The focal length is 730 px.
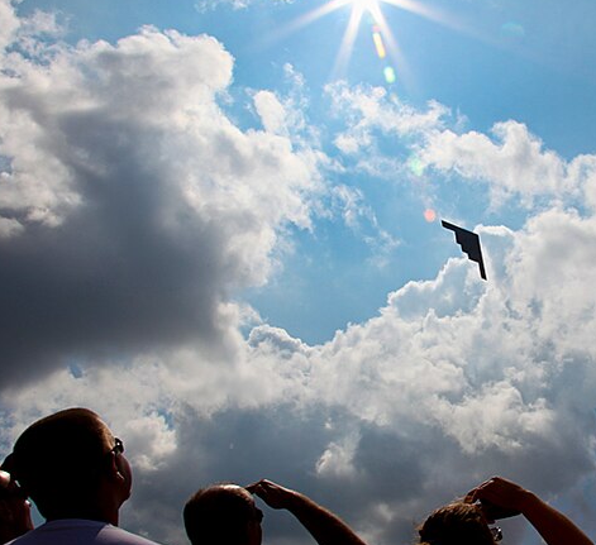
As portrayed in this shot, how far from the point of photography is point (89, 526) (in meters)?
2.76

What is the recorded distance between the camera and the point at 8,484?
4.09 meters

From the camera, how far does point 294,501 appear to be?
417 centimetres

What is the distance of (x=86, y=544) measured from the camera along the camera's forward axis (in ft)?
8.80

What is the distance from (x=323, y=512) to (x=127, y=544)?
5.39 feet

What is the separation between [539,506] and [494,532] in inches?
15.1

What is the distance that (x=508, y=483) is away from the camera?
4136 mm

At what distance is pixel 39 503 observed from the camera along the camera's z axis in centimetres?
288

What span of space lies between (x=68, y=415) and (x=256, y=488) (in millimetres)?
1668

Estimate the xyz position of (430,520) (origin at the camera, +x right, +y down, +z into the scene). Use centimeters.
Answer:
(69, 129, 379)

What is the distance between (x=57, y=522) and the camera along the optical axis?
279cm

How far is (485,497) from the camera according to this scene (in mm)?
4139

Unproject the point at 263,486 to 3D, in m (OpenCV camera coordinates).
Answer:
(-0.21, 1.29, 4.33)

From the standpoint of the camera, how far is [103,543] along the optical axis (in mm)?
2690

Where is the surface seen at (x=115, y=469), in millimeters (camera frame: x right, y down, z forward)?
(-766, 833, 3012)

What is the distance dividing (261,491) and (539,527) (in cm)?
156
